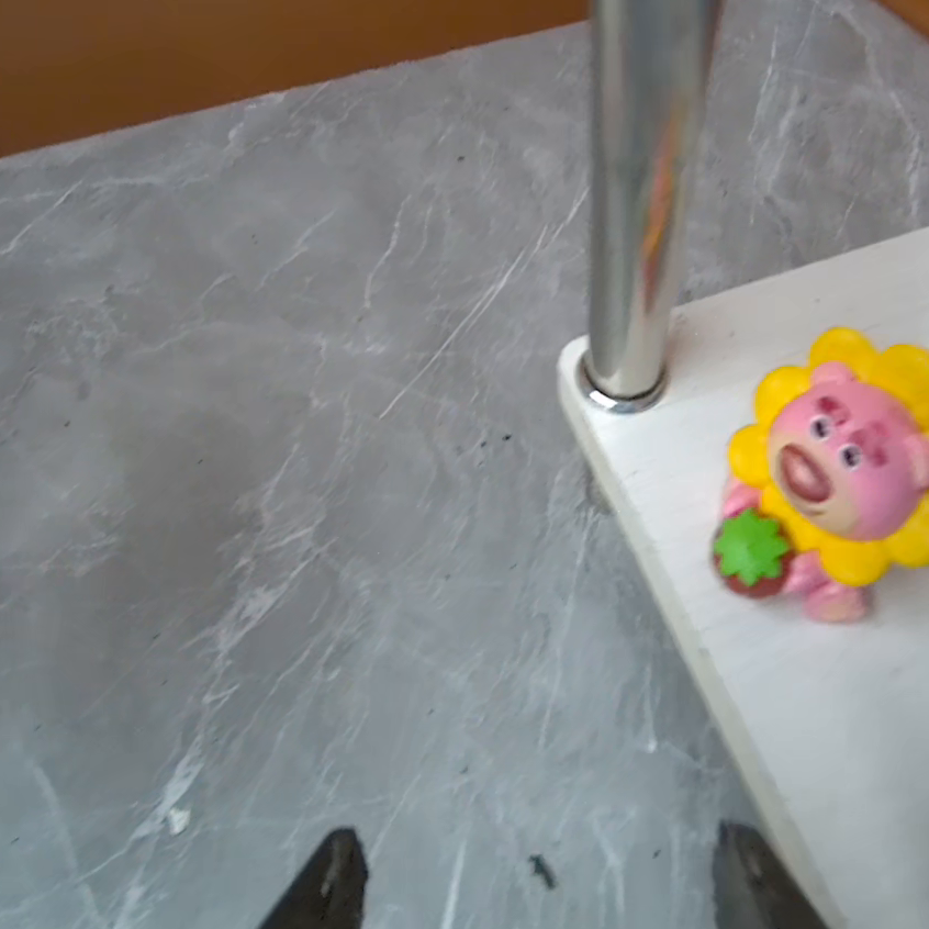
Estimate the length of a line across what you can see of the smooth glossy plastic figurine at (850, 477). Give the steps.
Real span ~ 6.2 cm
Endpoints: (791, 594), (917, 349)
Apparent span = sqrt((917 - 791)**2 + (594 - 349)**2) = 276 px
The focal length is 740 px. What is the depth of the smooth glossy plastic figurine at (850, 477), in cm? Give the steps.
Distance from the camera = focal length * real span / apparent span = 740 * 6.2 / 276 = 16.6 cm
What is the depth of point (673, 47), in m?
0.16
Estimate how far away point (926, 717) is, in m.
0.18
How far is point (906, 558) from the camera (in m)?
0.17
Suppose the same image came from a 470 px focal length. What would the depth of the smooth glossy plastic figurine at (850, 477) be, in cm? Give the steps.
Distance from the camera = focal length * real span / apparent span = 470 * 6.2 / 276 = 10.6 cm
